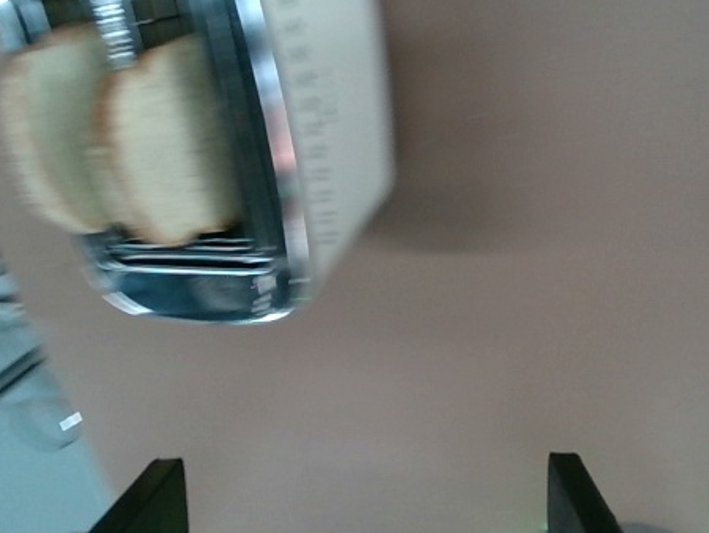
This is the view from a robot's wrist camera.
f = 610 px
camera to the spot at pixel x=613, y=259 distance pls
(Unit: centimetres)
About 46.3 cm from the camera.
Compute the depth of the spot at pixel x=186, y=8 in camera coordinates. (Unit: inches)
Looks like 11.1 in.
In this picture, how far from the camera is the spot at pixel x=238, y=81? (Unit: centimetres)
Roughly 29.3 cm.
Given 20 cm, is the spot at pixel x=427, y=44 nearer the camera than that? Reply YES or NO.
NO
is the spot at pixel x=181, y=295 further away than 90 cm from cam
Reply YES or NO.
NO
